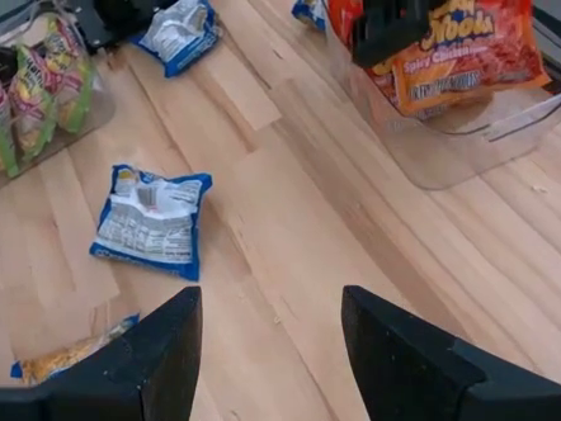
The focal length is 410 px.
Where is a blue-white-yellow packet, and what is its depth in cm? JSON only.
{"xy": [180, 37], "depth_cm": 58.5}
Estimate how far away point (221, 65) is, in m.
0.588
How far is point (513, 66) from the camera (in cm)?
38.6
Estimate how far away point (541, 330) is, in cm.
35.8
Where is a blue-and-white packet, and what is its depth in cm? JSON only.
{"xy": [149, 216], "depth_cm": 45.0}
